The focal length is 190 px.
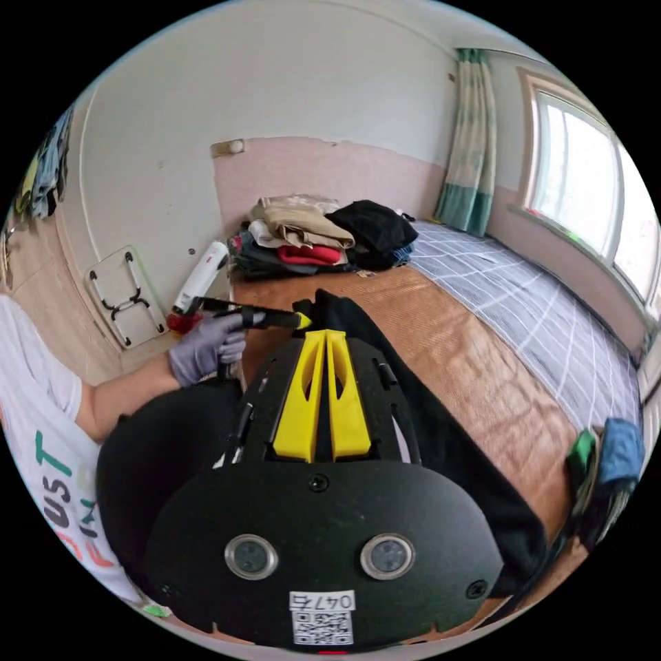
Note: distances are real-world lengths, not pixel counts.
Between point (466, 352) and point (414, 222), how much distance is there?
4.959 feet

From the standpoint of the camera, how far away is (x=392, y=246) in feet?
2.020

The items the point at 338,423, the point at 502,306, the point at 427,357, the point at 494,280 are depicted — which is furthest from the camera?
the point at 494,280

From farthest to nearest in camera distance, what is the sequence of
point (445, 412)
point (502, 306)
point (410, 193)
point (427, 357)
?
point (410, 193) → point (502, 306) → point (427, 357) → point (445, 412)

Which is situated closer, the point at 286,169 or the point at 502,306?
the point at 502,306

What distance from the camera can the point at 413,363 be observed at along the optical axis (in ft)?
1.345

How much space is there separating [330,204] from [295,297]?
2.284 ft

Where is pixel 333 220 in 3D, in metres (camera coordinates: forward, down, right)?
(0.677, -0.449, 0.001)

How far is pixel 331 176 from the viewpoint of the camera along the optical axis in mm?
1077

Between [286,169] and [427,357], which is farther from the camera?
[286,169]

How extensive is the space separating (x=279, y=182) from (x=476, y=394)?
1.440m

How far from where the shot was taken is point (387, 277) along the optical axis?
663 mm

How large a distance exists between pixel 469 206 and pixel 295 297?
1867 millimetres

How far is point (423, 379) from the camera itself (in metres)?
0.382

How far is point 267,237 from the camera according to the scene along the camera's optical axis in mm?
498

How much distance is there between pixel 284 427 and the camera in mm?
65

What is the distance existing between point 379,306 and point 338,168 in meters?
1.202

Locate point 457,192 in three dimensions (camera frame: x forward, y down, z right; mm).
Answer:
(1298, -1359, 1180)

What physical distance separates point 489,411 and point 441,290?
45.5 centimetres

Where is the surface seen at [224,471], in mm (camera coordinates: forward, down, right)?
(44, 41, -33)

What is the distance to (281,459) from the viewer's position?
5.7 centimetres

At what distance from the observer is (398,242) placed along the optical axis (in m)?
0.617
